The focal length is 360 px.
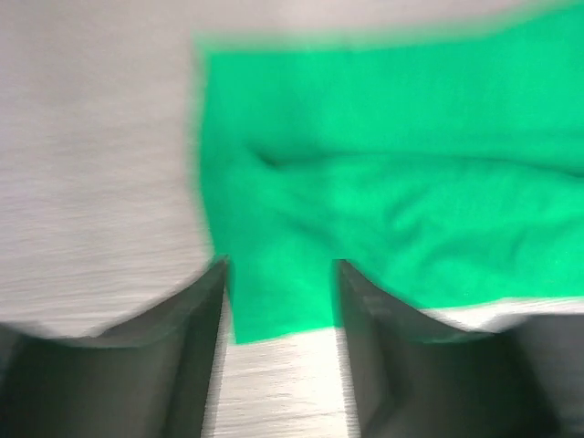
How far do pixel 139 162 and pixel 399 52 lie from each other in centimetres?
19.2

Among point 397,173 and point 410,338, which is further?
point 397,173

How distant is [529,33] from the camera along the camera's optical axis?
0.730 feet

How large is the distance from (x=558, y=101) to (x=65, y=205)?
1.130 feet

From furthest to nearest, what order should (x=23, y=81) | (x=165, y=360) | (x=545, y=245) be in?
(x=23, y=81)
(x=545, y=245)
(x=165, y=360)

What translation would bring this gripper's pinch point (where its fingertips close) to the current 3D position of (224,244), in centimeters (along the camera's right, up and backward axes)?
(-4.5, 0.2, -10.2)

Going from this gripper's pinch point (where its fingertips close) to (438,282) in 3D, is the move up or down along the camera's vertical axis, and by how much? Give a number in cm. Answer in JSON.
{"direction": "down", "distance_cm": 2.3}

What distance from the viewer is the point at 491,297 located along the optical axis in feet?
0.789

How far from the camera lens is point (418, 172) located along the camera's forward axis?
23.3 cm

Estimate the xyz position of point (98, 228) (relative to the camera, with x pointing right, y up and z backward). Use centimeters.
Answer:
(-14.3, -0.6, -26.2)

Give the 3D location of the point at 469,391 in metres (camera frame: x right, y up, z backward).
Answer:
(0.023, -0.022, -0.046)

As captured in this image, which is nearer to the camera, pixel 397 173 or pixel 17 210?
pixel 397 173

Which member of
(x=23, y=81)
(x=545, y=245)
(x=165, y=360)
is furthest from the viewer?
(x=23, y=81)

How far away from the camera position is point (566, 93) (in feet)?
0.733

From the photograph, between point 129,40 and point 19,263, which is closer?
point 129,40

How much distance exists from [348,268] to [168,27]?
0.214 meters

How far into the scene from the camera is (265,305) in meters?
0.253

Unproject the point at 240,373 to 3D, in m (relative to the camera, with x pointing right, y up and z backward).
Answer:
(-0.039, -0.114, -0.267)

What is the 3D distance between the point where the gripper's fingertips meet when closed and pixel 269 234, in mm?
97

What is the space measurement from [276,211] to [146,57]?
0.459ft

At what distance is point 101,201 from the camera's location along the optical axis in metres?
0.260

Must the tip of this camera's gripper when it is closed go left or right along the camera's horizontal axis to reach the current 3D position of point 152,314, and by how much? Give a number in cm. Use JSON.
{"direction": "left", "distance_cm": 3.1}

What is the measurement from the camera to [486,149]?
23.0cm

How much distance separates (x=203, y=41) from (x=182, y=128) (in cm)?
6.0

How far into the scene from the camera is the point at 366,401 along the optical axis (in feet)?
0.284

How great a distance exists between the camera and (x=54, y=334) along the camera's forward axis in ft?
0.901

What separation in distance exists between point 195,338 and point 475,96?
228 millimetres
